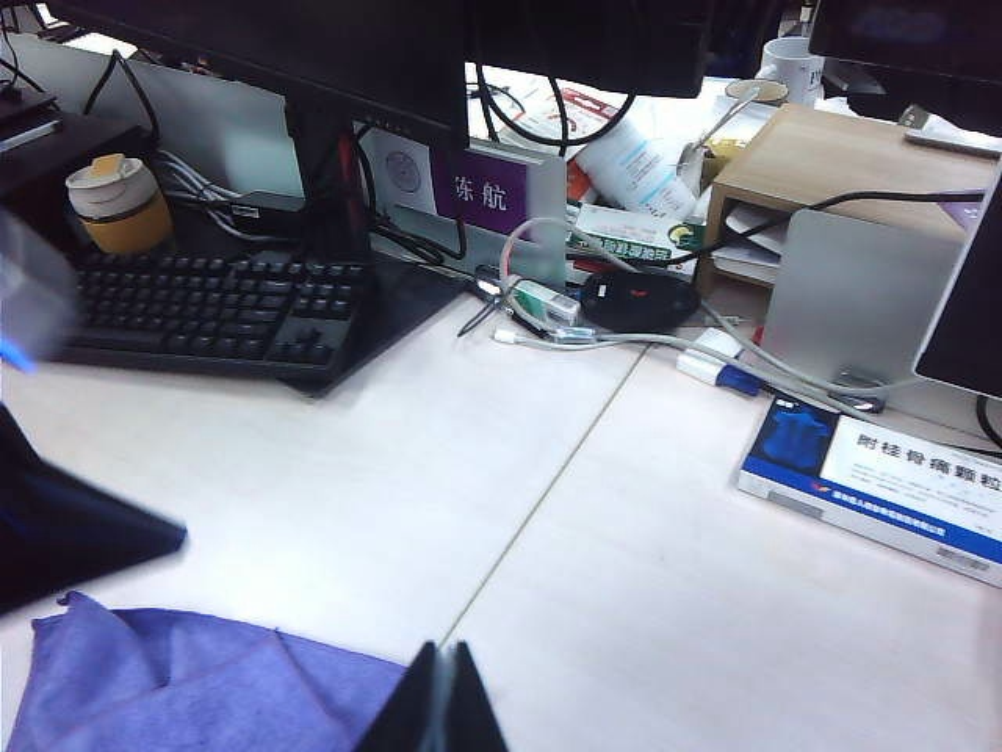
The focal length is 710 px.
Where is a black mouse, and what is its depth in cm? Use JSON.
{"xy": [620, 301], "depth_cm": 67.4}
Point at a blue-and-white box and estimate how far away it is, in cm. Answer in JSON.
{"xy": [919, 497], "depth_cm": 51.4}
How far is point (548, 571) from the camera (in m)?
0.51
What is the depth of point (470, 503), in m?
0.56
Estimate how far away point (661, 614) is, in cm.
47.9
